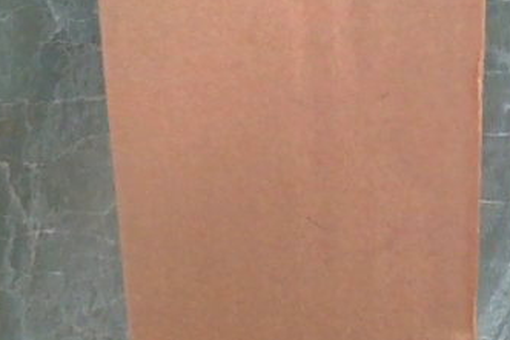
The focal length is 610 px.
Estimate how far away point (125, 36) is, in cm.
6.1
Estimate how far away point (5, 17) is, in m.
0.159
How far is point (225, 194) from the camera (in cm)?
6.4
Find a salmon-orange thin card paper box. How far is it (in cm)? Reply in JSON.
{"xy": [294, 13], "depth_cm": 6.1}
